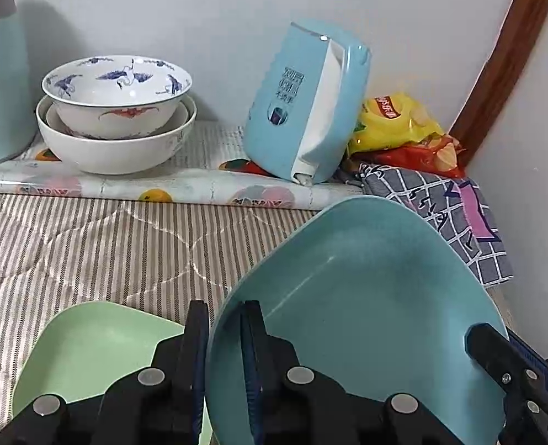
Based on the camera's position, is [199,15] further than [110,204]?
Yes

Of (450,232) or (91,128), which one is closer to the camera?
(91,128)

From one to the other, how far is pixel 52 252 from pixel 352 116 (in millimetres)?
335

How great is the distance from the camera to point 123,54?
0.405 m

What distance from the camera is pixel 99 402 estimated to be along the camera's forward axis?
0.066 m

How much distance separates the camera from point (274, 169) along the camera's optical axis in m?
0.445

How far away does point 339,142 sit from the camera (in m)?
0.355

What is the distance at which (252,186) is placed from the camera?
396mm

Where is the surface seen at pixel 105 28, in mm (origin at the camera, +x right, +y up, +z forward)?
(-221, 270, 369)

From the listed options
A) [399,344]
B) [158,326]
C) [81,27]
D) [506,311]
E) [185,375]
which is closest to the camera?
[185,375]

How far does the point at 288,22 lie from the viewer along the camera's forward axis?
0.441 m

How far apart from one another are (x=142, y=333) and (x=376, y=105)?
485 mm

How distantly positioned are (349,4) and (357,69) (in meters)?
0.216

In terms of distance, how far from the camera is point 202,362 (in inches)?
3.34

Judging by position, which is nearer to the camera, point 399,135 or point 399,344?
point 399,344

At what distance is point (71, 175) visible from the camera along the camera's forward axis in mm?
328

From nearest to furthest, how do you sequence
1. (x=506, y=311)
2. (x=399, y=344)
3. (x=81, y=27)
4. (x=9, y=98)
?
1. (x=399, y=344)
2. (x=9, y=98)
3. (x=81, y=27)
4. (x=506, y=311)

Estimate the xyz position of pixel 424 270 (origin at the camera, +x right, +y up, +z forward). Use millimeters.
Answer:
(82, -26, 171)

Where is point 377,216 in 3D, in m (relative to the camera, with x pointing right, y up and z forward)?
(0.051, 0.003, 0.161)

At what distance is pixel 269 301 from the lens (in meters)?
0.135

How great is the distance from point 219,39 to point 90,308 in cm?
39.6

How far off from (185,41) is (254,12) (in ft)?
0.354

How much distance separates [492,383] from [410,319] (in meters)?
0.064
